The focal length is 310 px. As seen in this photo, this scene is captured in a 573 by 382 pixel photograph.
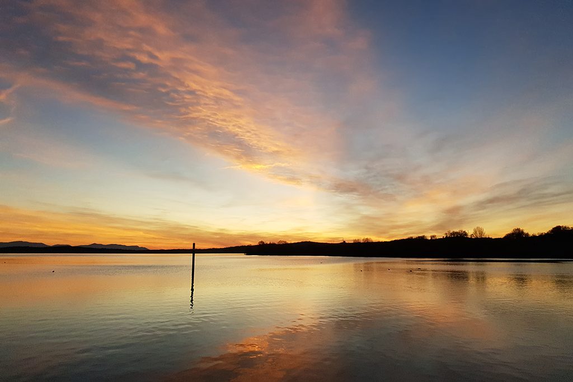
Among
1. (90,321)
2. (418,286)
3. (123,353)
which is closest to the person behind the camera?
(123,353)

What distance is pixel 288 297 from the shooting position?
119ft

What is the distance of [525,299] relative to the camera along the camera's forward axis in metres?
33.6

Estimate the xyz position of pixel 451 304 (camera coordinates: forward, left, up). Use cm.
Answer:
(3056, -1616, -1110)

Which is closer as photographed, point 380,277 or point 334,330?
point 334,330

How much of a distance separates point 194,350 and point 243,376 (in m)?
4.81

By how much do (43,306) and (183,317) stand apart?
15159mm

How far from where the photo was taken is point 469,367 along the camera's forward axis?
571 inches

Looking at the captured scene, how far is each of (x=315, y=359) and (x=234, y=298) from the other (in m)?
21.5

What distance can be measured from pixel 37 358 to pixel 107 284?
3515 centimetres

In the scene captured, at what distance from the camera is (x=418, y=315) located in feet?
83.9

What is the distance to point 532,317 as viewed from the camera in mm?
25156

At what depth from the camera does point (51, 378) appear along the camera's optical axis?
1309 centimetres

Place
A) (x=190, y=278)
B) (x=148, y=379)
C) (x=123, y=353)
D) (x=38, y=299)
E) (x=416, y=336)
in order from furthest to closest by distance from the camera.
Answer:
(x=190, y=278) > (x=38, y=299) > (x=416, y=336) > (x=123, y=353) > (x=148, y=379)

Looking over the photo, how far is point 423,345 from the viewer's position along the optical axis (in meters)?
17.6

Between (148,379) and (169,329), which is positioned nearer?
(148,379)

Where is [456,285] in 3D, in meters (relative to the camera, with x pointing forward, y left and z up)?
(46.22, -25.18, -13.98)

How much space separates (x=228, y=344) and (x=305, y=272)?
61413mm

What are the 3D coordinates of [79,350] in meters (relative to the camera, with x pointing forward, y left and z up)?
(16.64, 11.03, -8.49)

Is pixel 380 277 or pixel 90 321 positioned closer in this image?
pixel 90 321

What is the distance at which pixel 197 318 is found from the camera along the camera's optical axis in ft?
81.4

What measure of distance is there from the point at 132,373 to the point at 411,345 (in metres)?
14.3

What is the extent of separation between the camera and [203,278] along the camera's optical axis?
58.7 meters
